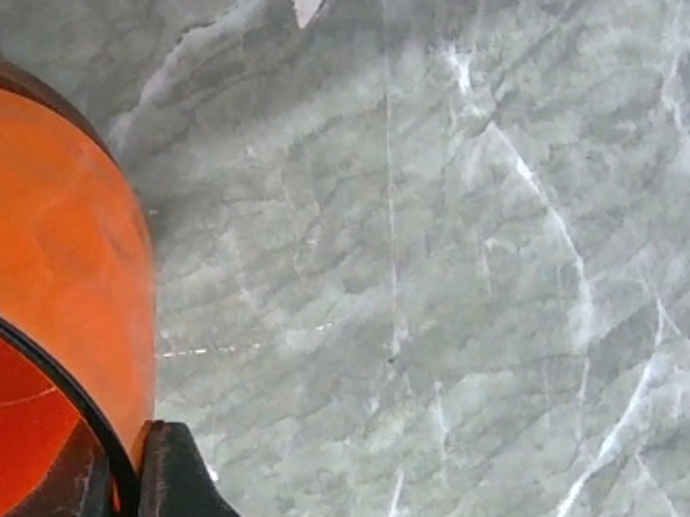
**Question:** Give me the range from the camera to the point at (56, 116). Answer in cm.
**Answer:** 17.0 cm

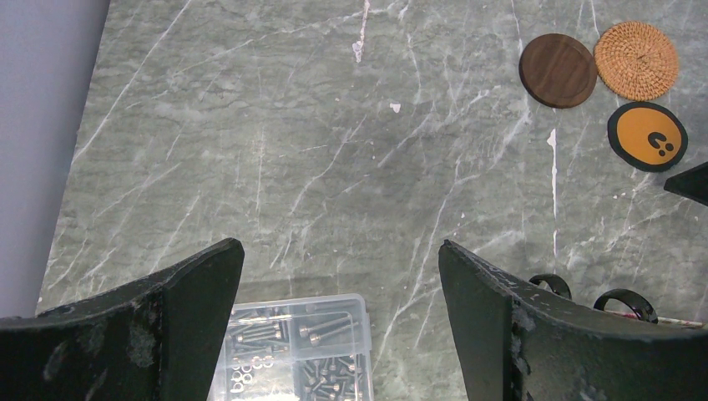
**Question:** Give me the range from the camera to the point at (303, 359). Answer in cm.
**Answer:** 32.4 cm

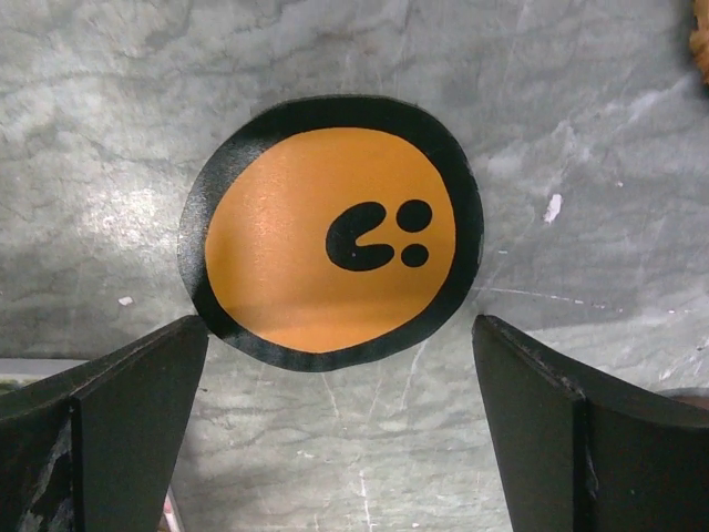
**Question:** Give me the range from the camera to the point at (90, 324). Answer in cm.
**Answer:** 15.4 cm

